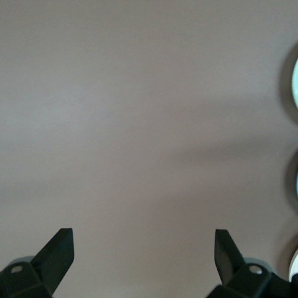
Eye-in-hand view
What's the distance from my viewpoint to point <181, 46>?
450 millimetres
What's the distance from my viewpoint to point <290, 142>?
478 millimetres
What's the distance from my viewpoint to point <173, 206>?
503 millimetres
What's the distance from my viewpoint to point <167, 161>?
487 millimetres
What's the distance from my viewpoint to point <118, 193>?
499 millimetres
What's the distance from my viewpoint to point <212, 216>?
506 millimetres
